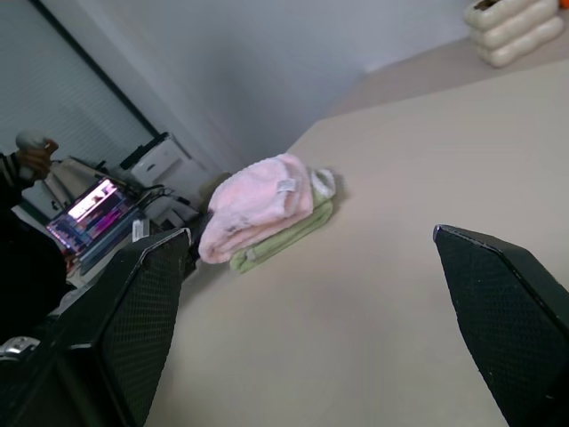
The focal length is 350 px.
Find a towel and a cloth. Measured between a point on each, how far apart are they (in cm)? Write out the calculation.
Towel: pixel (245, 260), depth: about 49.1 cm
Cloth: pixel (268, 196), depth: about 45.3 cm
Gap in the image plane: about 9.3 cm
Depth gap = 49.1 - 45.3 = 3.8 cm
Straight-line distance = sqrt(gap in the image plane^2 + depth gap^2) = sqrt(9.3^2 + 3.8^2) = 10.0 cm
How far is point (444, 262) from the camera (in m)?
0.097
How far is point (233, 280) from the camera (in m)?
0.496
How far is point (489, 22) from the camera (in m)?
0.460
